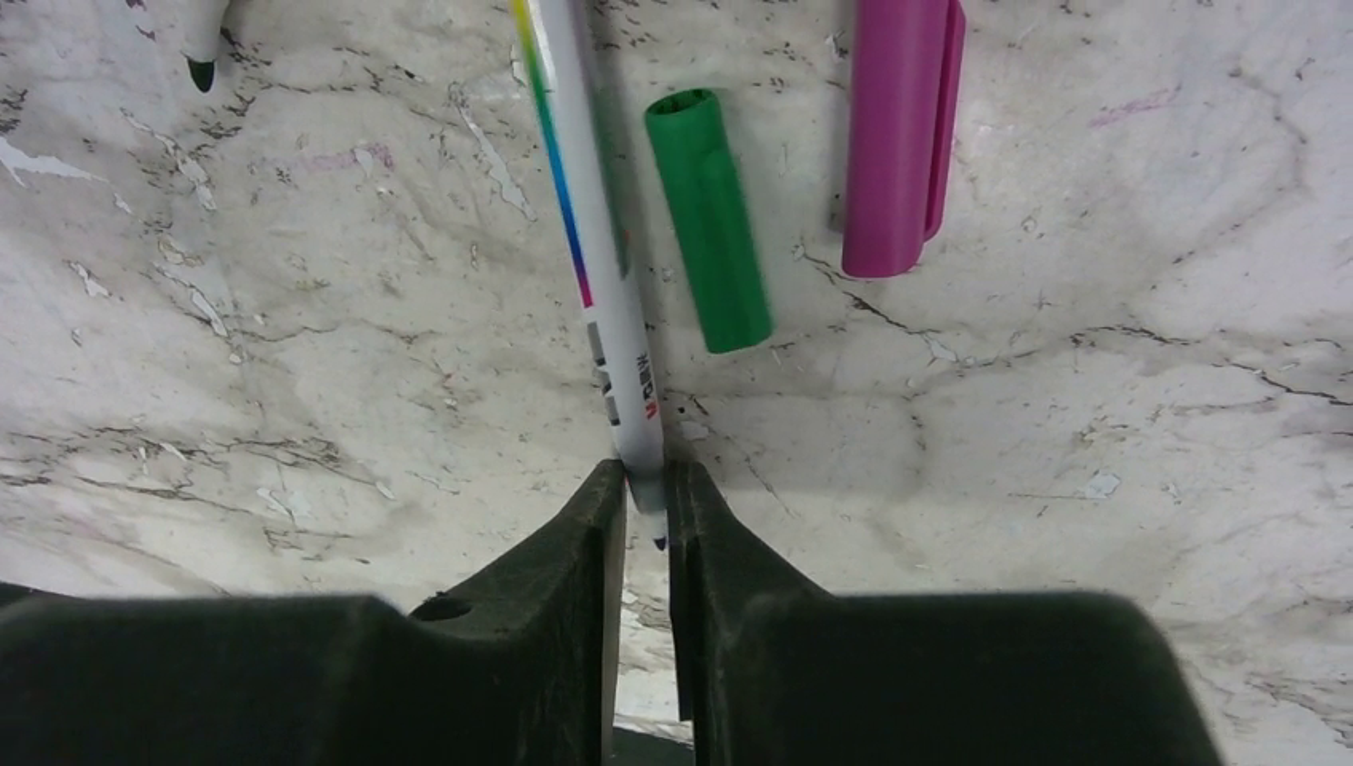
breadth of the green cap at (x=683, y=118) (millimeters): 11
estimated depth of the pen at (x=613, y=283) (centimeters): 11.1
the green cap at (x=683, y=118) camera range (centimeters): 9.5
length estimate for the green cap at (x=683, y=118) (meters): 0.042
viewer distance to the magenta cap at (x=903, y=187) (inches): 3.7
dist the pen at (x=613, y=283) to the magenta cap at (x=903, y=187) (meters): 0.046
